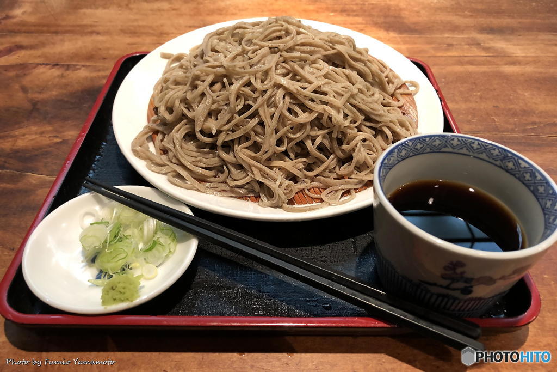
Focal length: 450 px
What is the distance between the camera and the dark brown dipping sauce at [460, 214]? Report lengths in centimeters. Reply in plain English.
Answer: It's 22.4 centimetres away.
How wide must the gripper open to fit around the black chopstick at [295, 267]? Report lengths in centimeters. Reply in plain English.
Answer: About 0.9 centimetres.
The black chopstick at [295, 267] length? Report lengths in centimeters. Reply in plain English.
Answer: Looks like 20.7 centimetres.
